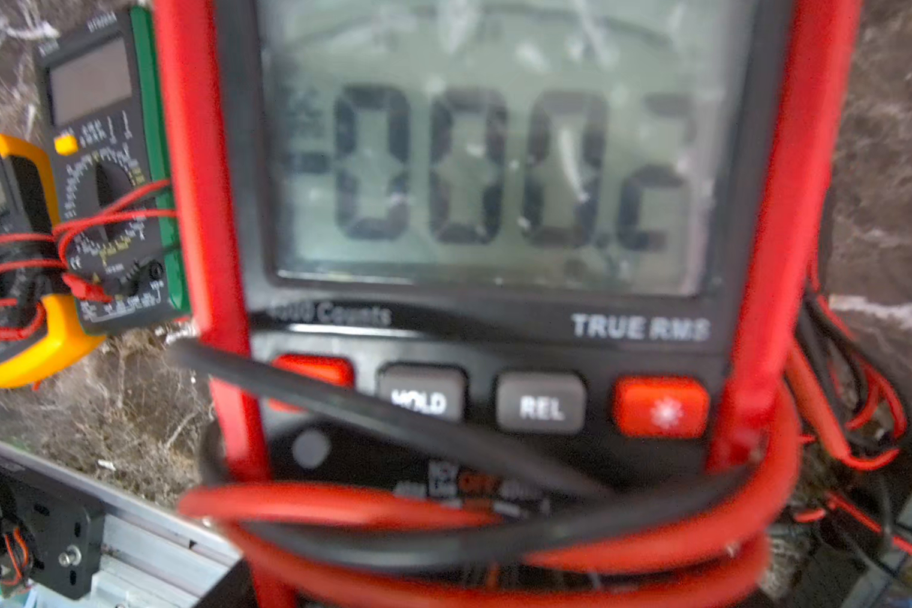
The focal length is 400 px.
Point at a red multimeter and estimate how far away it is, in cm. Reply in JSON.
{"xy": [552, 86], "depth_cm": 4.9}
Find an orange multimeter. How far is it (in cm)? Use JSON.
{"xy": [32, 331], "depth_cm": 23.0}
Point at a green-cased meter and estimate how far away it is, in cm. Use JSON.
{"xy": [96, 68], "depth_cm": 23.5}
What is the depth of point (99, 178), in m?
0.230
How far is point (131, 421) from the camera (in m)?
0.282
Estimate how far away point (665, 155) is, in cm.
4.9
